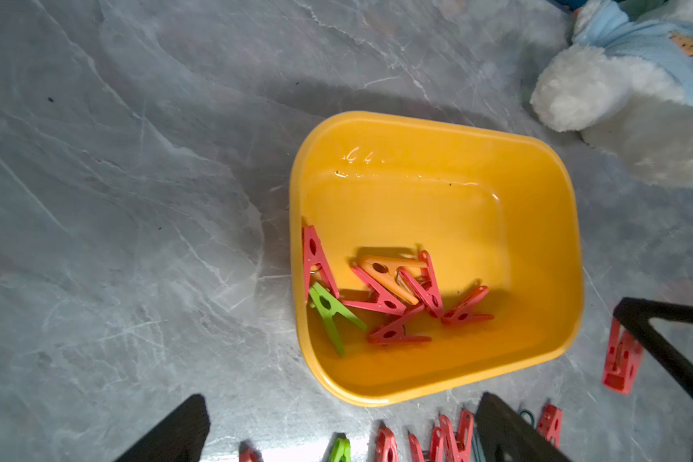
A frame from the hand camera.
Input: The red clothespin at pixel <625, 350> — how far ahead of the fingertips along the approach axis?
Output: Close to 5.8 cm.
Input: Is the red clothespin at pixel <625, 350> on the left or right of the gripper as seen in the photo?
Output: Should be right.
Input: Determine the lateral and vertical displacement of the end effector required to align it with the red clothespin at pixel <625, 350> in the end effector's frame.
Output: Go 16.2 cm to the right and 3.4 cm down.
